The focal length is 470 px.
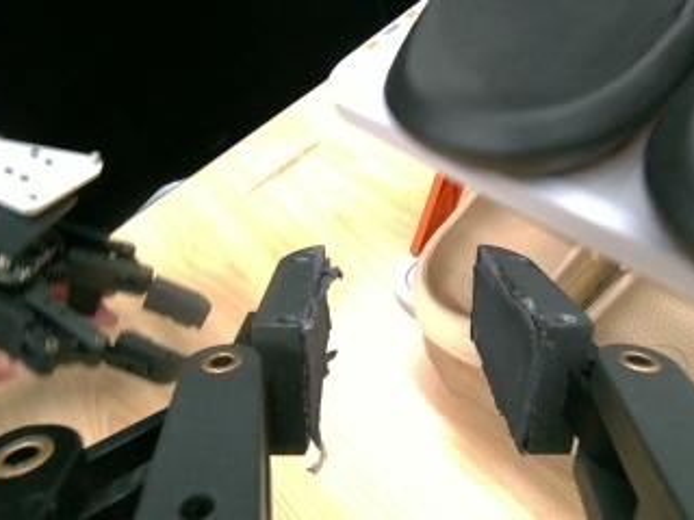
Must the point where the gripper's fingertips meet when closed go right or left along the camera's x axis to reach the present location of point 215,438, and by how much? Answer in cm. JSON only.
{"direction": "left", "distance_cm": 2.8}

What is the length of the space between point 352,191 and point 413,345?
155 millimetres

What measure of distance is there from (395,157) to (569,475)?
0.28m

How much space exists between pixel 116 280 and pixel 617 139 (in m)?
0.28

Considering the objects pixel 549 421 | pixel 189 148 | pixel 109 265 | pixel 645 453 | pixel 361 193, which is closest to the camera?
pixel 645 453

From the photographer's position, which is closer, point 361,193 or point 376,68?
point 376,68

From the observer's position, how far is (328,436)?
28.9 centimetres

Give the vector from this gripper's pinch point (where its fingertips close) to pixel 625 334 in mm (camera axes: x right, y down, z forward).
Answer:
(129, 32, 122)

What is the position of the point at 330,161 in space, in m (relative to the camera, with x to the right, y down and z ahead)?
(-0.014, -0.091, 0.437)

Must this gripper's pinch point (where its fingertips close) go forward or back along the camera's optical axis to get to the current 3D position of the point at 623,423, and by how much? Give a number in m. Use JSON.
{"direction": "back", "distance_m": 0.054}

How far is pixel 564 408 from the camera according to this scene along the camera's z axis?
0.07 metres

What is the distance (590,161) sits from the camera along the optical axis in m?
0.15

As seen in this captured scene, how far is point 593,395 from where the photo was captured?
0.224 ft

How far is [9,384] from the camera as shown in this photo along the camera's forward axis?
1.248 ft

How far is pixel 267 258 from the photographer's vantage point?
15.22 inches

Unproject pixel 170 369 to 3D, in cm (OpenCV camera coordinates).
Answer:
(-9.8, 6.1, 26.6)

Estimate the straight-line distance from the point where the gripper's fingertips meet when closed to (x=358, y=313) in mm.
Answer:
225

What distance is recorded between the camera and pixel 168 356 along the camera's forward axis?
0.26m

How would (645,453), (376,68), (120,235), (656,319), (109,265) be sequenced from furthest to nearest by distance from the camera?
(120,235) > (109,265) > (656,319) > (376,68) > (645,453)

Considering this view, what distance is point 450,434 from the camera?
27.1 centimetres

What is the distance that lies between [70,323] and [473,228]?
0.23m

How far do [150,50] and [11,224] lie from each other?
0.60 metres

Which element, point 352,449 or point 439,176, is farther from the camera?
point 439,176

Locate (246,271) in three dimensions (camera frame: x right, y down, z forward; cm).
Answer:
(-8.1, 1.0, 38.4)

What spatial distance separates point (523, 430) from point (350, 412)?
228 mm

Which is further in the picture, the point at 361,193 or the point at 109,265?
the point at 361,193

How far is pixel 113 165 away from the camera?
2.455ft
